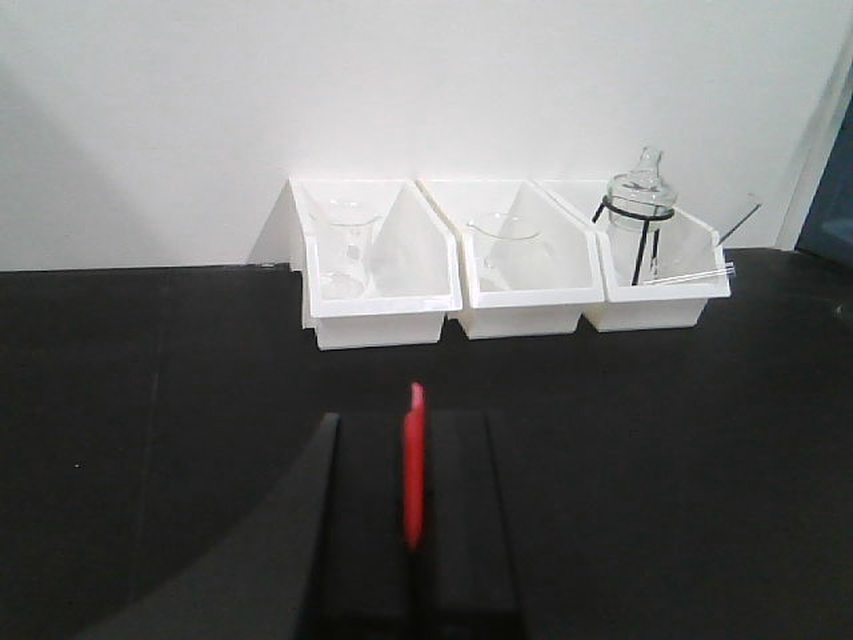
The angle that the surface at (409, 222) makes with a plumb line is 11 deg.
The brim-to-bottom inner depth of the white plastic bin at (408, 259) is 106 mm.
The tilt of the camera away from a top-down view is 59 deg.
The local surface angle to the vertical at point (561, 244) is 14 deg.
